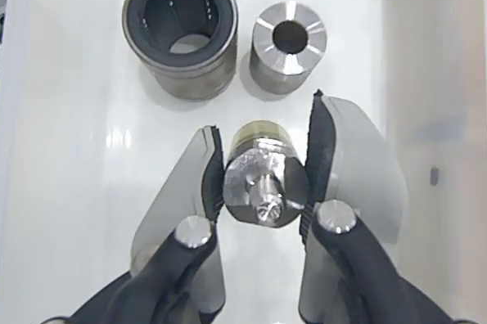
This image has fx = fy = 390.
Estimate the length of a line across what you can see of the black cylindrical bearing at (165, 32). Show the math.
Actual size ≈ 4.8 cm
Opposite edges: (124, 32), (236, 32)
Size in the image = 236 − 124 = 112 px
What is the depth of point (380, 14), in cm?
25.6
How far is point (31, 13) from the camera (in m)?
0.145
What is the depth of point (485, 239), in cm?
15.3
